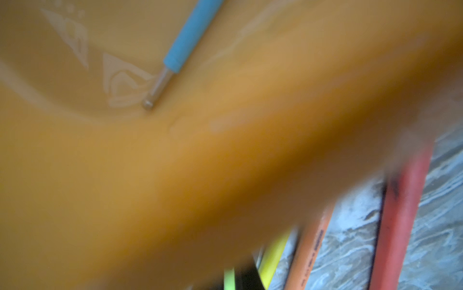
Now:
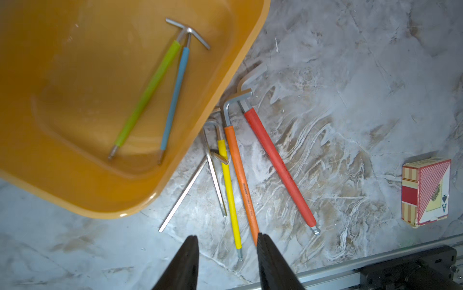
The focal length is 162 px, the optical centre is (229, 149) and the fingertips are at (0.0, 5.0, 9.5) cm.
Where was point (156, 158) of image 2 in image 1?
[149, 87]
